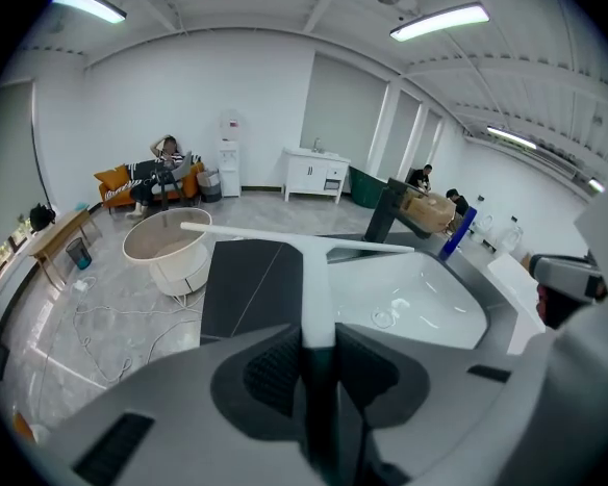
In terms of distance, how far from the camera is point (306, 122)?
2256 mm

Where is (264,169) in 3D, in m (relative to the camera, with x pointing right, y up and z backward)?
(-0.665, 1.244, -2.500)

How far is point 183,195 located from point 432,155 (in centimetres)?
517.2

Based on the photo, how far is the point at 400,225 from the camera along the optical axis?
7.917 ft

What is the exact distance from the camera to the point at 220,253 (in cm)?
28.5

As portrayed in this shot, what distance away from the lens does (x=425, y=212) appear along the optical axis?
7.529 ft

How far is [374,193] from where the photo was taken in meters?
2.58

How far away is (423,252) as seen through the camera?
0.42 meters

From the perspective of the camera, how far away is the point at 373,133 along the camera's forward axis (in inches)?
102.29

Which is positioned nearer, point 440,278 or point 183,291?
point 440,278

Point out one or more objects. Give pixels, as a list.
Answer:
- handle [317, 280]

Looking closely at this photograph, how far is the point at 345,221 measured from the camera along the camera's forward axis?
7.288ft

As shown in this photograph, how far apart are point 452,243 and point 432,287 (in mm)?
191

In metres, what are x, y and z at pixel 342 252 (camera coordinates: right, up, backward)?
(0.088, -0.021, -0.355)

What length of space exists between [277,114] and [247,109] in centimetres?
45.8

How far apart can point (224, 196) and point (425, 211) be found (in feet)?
11.07

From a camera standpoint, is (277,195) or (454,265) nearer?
(454,265)

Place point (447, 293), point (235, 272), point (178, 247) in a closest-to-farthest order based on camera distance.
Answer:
1. point (235, 272)
2. point (447, 293)
3. point (178, 247)
